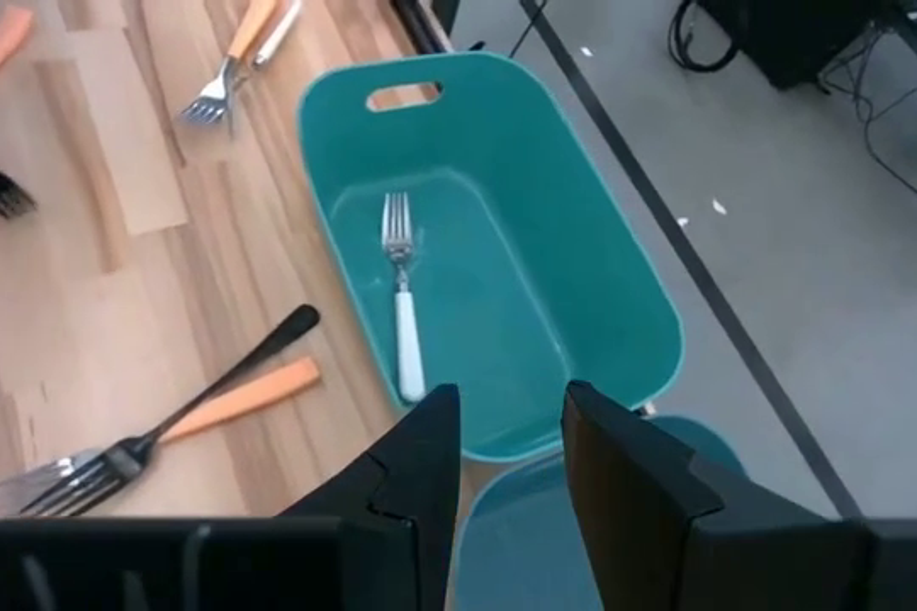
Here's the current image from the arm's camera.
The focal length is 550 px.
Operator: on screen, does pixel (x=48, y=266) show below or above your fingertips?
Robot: In the 2D image, pixel (x=48, y=266) is above the fingertips.
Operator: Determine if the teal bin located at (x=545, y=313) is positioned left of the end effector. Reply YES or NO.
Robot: NO
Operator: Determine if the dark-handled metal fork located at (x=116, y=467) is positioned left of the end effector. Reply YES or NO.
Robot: YES
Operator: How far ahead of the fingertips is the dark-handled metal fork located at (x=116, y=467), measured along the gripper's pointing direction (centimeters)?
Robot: The dark-handled metal fork located at (x=116, y=467) is 18.5 centimeters ahead.
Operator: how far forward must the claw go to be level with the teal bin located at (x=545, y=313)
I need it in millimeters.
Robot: Close to 338 millimeters.
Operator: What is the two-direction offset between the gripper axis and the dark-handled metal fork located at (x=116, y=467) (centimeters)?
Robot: The alignment correction needed for the dark-handled metal fork located at (x=116, y=467) in gripper coordinates is 22.6 centimeters left and 15.4 centimeters down.
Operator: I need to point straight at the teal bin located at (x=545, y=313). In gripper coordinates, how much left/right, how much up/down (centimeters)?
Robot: To center the teal bin located at (x=545, y=313) on the tool axis, the gripper moves 5.6 centimeters right and 11.1 centimeters down.
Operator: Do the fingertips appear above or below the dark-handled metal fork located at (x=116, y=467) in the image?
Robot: In the image, the fingertips are above the dark-handled metal fork located at (x=116, y=467).
